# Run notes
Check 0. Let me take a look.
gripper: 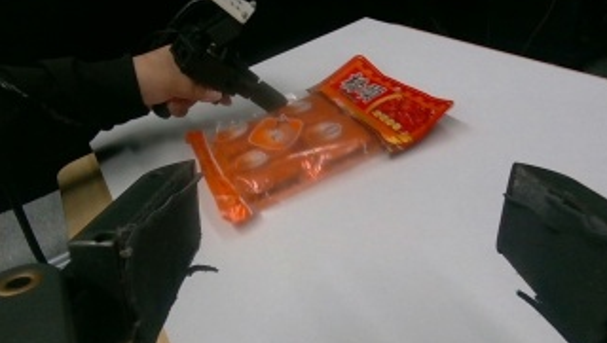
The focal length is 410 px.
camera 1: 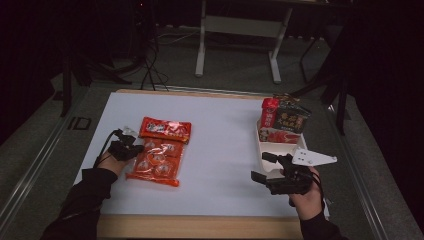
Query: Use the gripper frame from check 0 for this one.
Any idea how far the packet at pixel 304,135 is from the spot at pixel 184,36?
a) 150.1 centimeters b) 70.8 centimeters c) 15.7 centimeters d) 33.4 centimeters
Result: c
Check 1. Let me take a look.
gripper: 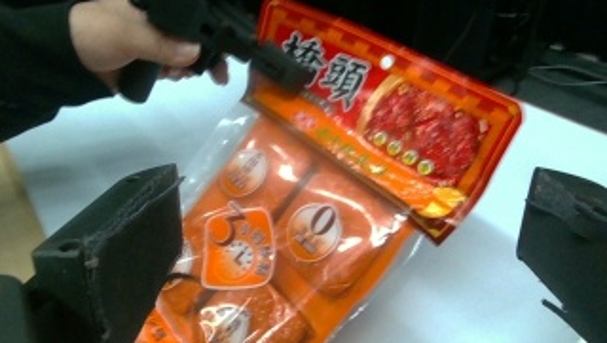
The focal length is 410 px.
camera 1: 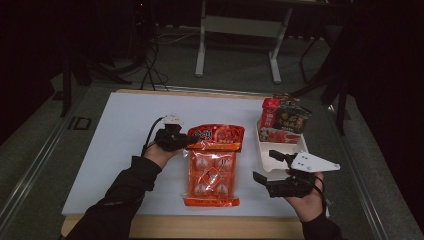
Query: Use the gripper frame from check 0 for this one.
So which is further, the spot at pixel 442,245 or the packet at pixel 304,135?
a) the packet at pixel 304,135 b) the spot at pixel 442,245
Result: a
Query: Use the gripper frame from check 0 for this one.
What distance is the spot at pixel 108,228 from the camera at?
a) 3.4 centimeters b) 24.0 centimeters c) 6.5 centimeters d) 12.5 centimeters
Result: c
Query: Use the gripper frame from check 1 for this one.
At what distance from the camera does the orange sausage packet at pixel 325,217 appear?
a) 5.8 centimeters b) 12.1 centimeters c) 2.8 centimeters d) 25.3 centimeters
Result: d
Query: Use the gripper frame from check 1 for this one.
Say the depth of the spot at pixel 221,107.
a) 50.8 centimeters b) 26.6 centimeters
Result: a
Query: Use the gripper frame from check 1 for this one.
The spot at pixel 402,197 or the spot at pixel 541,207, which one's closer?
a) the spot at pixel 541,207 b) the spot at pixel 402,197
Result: a
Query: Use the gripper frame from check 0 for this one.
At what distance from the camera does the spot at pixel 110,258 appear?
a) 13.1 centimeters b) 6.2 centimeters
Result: b
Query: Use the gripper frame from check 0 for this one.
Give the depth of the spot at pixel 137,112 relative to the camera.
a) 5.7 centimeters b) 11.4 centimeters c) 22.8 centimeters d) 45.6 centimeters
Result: d
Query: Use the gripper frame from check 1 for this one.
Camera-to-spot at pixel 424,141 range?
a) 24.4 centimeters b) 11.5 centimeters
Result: a
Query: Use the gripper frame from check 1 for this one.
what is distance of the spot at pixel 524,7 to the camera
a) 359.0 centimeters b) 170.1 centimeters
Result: b
